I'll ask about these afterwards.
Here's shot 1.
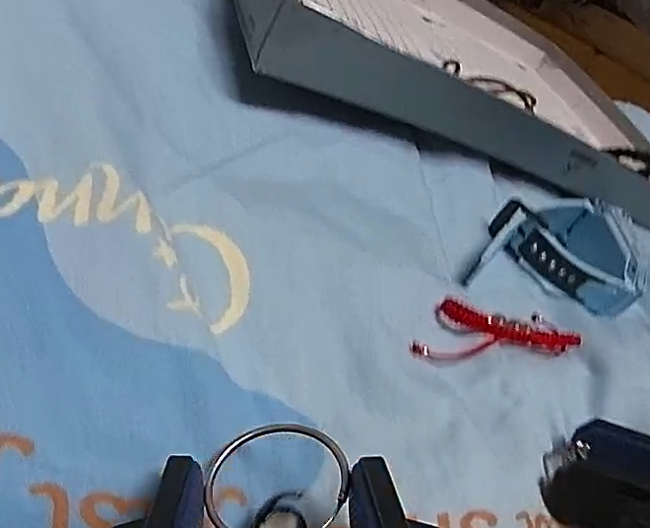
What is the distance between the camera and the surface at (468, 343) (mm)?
199 millimetres
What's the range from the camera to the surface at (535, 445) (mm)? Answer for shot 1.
169 millimetres
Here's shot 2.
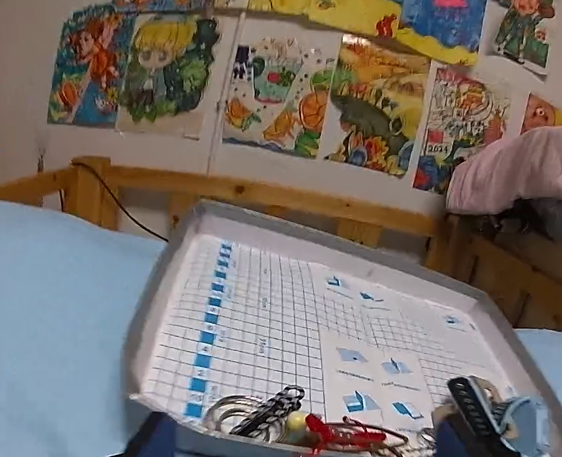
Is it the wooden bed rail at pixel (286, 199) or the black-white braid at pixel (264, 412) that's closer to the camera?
the black-white braid
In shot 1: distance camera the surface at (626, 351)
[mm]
244 millimetres
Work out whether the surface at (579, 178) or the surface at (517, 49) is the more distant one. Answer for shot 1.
the surface at (517, 49)
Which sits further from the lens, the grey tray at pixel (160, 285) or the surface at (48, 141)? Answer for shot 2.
the surface at (48, 141)
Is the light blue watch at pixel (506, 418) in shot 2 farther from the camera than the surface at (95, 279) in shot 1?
yes
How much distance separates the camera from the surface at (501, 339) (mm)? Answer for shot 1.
207 millimetres
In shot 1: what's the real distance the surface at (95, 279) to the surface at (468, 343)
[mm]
120 millimetres
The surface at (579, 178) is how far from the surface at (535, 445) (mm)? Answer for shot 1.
202 millimetres
